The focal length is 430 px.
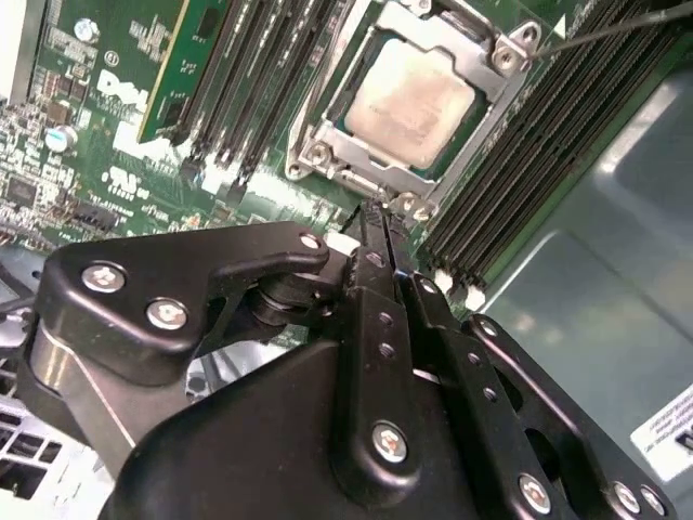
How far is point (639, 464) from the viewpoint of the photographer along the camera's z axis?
0.13 meters

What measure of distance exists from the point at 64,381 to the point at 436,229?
0.17 m

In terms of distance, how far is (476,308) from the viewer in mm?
211

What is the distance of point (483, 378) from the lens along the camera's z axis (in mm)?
88

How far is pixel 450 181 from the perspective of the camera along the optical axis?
7.65 inches

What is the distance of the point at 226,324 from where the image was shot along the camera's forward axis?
99 mm

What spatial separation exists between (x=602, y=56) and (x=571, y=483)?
166 mm

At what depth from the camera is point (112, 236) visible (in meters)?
0.20

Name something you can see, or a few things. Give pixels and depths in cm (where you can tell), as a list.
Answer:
- thin wire lever (612, 30)
- cpu cover (461, 38): 16.3 cm

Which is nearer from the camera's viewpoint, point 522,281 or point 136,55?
point 136,55

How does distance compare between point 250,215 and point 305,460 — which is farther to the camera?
point 250,215

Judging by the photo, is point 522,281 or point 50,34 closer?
point 50,34

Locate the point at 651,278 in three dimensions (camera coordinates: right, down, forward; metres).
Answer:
(0.110, 0.007, 0.152)

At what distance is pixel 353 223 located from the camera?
0.16 meters

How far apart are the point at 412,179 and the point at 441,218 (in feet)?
0.09

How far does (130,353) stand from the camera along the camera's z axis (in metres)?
0.06

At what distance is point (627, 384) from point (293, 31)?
0.17 m

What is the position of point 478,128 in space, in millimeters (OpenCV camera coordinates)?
(57, -55, 183)
